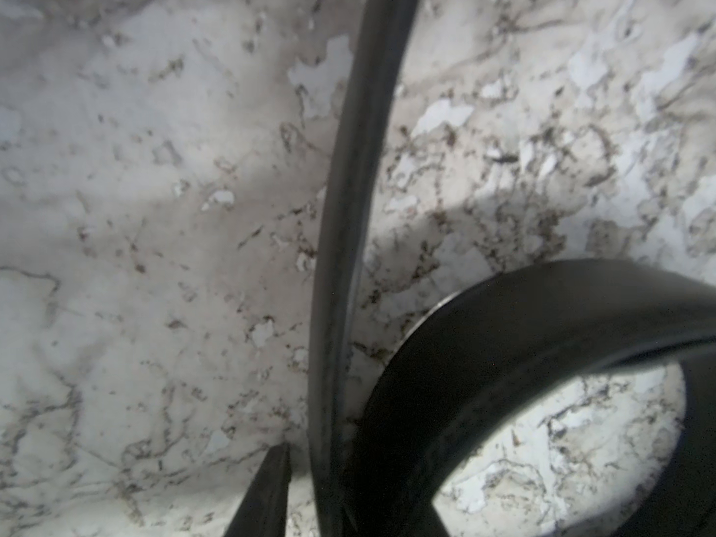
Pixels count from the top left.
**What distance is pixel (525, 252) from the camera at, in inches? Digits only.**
3.6

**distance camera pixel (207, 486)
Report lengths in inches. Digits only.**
3.6

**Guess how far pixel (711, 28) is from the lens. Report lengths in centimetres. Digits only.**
8.6

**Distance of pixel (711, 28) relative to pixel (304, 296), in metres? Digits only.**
0.112

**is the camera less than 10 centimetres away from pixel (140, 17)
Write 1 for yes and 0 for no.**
1

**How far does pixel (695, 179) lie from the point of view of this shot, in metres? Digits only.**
0.096

